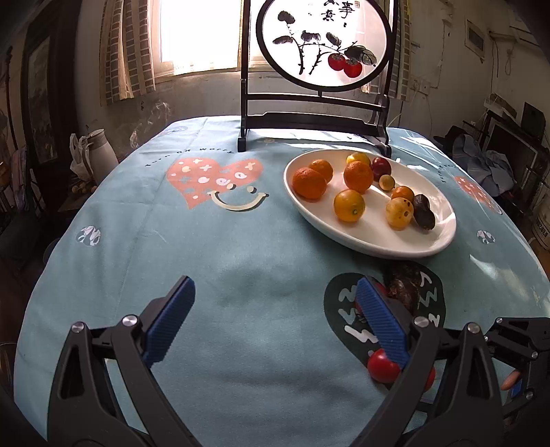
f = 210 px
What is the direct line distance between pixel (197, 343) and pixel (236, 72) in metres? Looks like 1.091m.
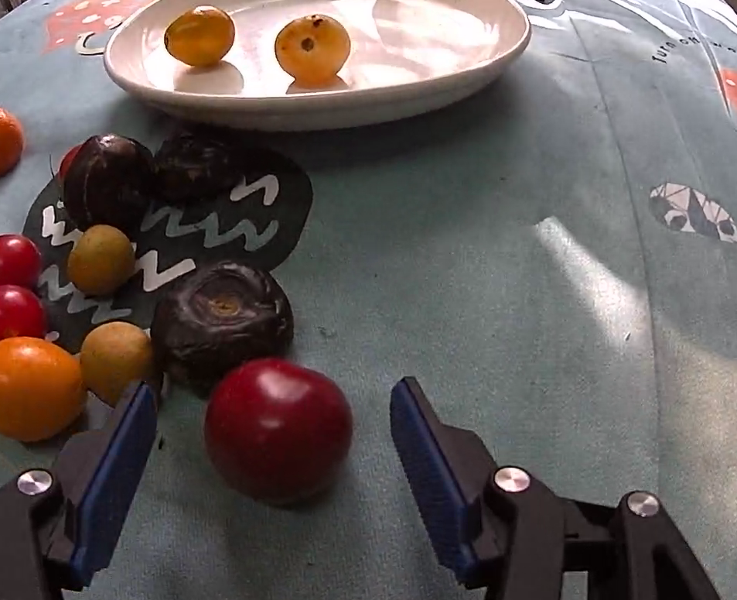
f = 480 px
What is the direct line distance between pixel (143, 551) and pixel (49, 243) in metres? Looks like 0.146m.
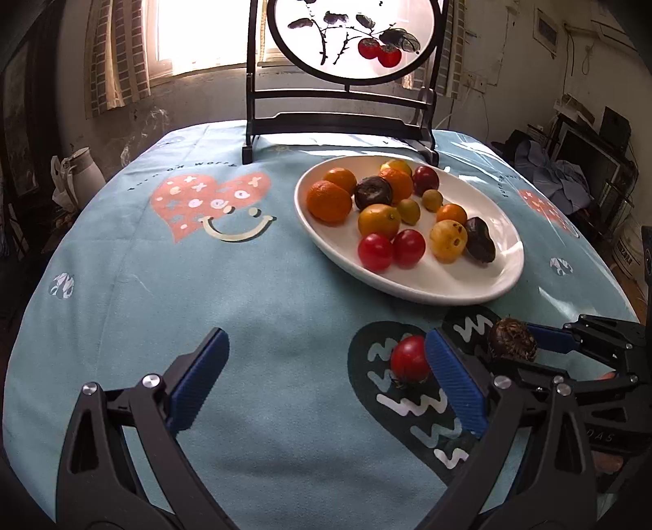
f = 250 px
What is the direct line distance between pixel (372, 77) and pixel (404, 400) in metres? Looks like 0.466m.
